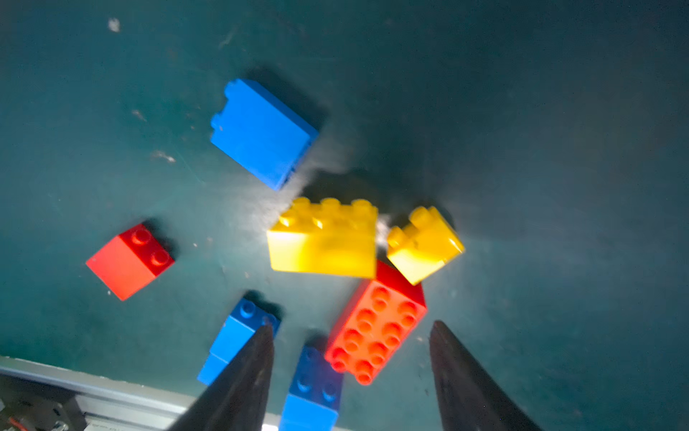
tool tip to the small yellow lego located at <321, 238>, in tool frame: Left by 0.4 in, up by 1.0 in and forward by 1.1 in
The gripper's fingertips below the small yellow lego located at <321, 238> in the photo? Yes
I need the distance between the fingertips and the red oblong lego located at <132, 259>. ~5.5 in
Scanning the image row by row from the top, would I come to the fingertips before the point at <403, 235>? No
